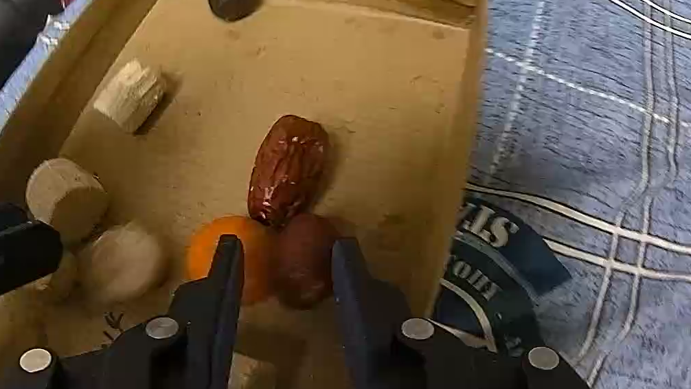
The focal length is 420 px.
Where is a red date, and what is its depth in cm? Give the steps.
Location: (289, 168)
Endpoints: (274, 226), (301, 118)
Size in the image = √((301 - 274)² + (226 - 118)²) = 111 px
Actual size ≈ 4.2 cm
Depth = focal length · actual size / size in the image = 420 · 4.2 / 111 = 15.9 cm
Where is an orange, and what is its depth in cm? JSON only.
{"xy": [257, 253], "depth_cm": 14.0}
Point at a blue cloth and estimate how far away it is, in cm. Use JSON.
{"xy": [599, 20], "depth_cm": 17.4}
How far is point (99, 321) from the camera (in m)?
0.16
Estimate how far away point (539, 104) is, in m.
0.17
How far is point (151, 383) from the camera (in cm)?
6.1
